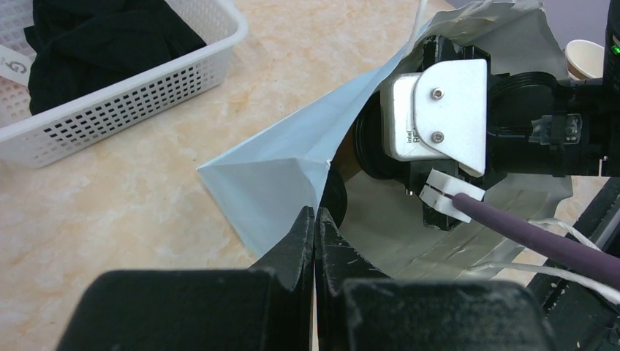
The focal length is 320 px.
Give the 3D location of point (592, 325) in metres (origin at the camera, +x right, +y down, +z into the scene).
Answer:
(0.343, 0.185, 0.388)

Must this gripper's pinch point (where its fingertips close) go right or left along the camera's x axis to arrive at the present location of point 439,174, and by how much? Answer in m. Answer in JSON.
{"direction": "right", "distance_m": 0.055}

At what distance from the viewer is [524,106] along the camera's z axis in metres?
0.185

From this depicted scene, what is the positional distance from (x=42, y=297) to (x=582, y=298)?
0.632 m

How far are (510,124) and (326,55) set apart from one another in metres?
0.425

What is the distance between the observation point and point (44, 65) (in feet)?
1.126

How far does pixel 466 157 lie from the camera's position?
0.147 m

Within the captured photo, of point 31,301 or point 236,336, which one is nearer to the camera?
point 236,336

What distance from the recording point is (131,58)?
372 mm

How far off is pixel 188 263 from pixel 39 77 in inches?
10.39

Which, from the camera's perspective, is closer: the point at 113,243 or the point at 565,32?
the point at 113,243

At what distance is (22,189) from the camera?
1.220ft

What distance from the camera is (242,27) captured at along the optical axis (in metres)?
0.408

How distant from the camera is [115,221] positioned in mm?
369

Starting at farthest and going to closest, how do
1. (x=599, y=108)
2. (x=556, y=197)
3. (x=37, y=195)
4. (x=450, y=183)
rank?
(x=37, y=195) > (x=556, y=197) > (x=599, y=108) > (x=450, y=183)

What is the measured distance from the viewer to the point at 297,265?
0.082m

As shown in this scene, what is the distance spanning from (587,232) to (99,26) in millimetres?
705

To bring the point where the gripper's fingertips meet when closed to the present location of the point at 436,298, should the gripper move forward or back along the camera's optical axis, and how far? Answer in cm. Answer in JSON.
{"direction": "back", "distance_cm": 11.7}

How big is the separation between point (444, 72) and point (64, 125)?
0.386 meters

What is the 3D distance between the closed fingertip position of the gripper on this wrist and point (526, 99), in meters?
0.144

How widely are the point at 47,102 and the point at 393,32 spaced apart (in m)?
0.565

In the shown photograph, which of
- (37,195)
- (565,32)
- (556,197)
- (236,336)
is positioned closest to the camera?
(236,336)

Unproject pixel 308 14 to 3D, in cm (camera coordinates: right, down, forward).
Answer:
(-1.2, -31.0, 60.8)

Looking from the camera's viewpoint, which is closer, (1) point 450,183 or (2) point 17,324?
(1) point 450,183

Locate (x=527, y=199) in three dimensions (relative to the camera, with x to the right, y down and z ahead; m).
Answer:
(0.154, 0.018, 0.227)

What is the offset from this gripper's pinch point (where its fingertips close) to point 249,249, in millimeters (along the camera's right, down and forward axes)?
(-77, 68, 222)

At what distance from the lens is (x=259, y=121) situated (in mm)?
470
